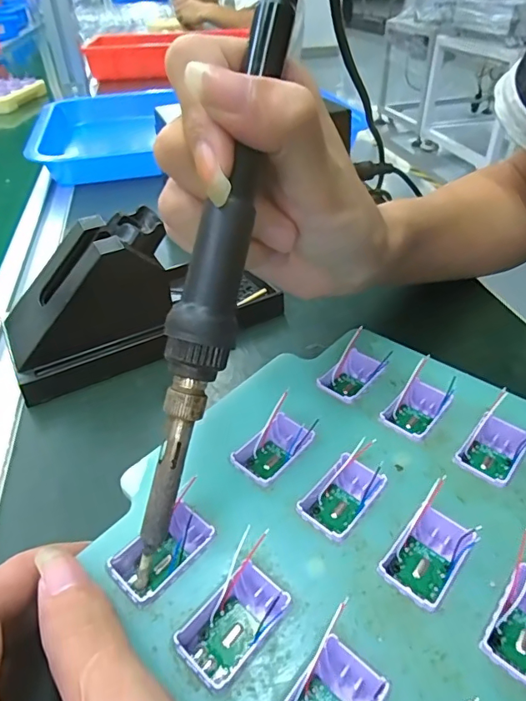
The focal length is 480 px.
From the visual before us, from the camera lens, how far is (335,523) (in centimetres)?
17.4

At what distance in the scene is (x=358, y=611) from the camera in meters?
0.144

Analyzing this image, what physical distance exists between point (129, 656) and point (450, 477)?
12.2 centimetres

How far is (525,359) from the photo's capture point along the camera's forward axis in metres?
0.275

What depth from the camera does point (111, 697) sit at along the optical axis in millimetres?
107

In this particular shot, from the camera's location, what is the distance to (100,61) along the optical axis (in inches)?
35.59

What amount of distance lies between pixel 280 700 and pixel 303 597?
0.087 feet

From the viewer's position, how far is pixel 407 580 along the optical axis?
0.159 metres

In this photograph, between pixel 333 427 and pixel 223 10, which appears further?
pixel 223 10

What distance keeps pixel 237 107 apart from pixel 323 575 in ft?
0.466

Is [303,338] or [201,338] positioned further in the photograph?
[303,338]

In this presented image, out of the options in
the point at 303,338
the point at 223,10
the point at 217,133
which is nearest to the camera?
the point at 217,133

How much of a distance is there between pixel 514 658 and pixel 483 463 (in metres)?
0.069

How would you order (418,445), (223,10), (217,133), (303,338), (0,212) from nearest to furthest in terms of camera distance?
(217,133), (418,445), (303,338), (0,212), (223,10)

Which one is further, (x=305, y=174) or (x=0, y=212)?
(x=0, y=212)

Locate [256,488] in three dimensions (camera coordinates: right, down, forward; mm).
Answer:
(-3, 50, 177)

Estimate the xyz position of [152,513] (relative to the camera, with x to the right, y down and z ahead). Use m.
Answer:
(-0.035, 0.051, 0.152)

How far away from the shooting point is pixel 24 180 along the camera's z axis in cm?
104.0

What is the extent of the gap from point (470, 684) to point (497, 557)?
0.039 metres

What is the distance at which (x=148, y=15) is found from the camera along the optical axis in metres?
1.799

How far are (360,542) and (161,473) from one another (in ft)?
0.224

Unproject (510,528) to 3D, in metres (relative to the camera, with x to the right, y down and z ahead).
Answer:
(0.081, 0.058, 0.162)

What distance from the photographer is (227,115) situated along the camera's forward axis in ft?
0.441
